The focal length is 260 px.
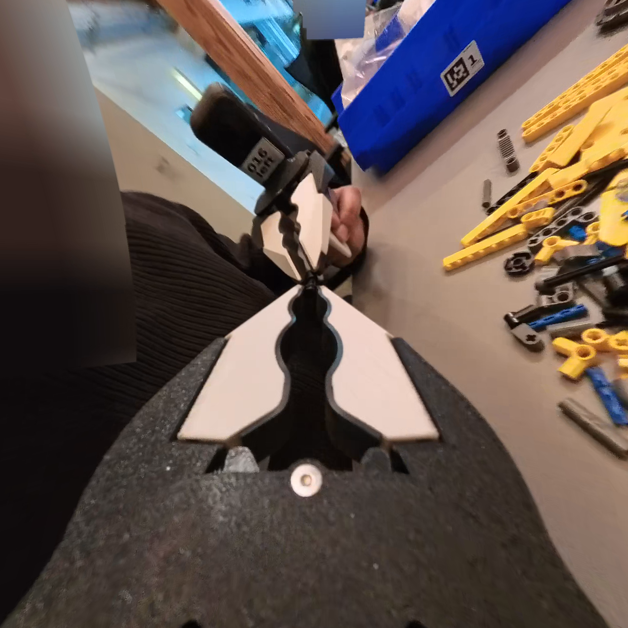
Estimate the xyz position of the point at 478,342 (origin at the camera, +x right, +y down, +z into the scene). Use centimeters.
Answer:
(10.3, 1.8, 16.6)

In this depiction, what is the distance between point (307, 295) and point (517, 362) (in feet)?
0.40

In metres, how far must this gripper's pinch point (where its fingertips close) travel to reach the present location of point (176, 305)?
0.14

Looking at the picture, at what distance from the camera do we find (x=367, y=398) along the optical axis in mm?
74

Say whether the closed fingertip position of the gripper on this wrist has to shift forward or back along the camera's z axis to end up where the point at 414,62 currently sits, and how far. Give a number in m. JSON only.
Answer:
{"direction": "forward", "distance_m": 0.145}

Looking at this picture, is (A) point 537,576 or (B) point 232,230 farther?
(B) point 232,230

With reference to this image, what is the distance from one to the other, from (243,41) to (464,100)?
1.66 m

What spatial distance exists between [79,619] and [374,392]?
67 millimetres

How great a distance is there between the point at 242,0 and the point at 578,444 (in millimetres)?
6737

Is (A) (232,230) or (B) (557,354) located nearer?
(B) (557,354)

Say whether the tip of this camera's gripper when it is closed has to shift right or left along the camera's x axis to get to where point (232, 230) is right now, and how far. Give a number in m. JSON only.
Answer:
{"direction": "left", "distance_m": 1.206}

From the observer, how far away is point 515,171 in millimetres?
212

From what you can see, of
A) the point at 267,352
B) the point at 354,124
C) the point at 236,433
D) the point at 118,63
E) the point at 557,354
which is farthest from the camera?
the point at 118,63

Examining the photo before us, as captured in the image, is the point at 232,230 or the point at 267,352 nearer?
the point at 267,352

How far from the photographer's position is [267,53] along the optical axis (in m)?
4.59

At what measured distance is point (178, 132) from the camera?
3.65 m

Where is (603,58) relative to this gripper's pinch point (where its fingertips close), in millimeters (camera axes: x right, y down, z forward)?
(224, -183, 51)

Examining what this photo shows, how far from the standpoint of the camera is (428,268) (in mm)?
230

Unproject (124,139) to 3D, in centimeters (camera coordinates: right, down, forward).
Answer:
(-245.5, -225.9, 341.8)

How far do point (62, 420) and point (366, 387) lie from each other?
18.5 centimetres

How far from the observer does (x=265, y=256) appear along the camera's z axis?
39.0 centimetres

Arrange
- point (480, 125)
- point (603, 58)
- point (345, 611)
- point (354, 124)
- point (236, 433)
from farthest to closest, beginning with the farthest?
point (354, 124) → point (480, 125) → point (603, 58) → point (236, 433) → point (345, 611)

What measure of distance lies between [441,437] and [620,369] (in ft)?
0.36

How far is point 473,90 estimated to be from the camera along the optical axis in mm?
322

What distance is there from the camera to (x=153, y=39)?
3905 millimetres

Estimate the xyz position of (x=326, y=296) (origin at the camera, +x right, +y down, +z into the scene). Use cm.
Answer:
(0.6, -0.8, 12.2)

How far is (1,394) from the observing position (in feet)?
0.48
